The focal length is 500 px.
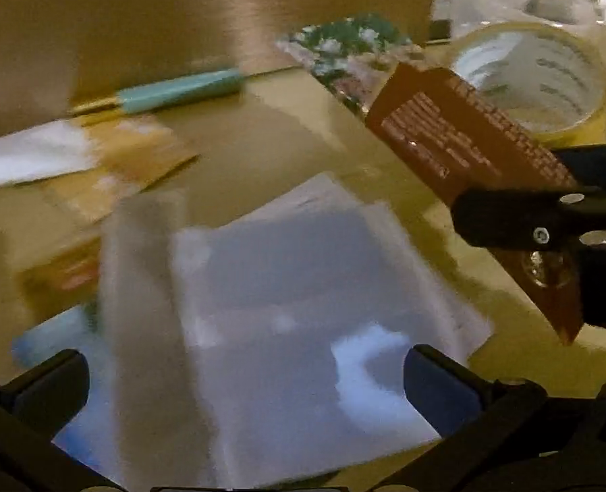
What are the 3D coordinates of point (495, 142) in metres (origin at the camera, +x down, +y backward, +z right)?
(-0.036, -0.170, 0.070)

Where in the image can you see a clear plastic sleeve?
[295, 314]

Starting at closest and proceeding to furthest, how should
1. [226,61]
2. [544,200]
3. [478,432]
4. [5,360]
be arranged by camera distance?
[478,432]
[544,200]
[5,360]
[226,61]

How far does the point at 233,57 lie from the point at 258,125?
0.064 metres

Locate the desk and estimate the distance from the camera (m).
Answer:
[295, 151], 0.250 m

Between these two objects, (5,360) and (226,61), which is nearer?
(5,360)

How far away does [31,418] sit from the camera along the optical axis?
0.313 ft

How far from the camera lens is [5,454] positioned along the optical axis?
6.5 centimetres

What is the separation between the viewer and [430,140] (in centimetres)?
18.2

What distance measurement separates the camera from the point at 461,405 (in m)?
0.107

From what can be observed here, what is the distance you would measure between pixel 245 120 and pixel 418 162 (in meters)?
0.115

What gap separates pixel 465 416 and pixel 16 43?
10.69 inches

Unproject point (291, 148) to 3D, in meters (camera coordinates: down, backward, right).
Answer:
(-0.049, -0.252, -0.005)

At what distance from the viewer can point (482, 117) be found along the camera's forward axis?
174 millimetres

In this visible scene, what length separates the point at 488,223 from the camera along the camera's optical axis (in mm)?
156

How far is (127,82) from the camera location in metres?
0.277

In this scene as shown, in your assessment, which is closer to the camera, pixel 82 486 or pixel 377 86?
pixel 82 486

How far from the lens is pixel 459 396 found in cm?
10.9
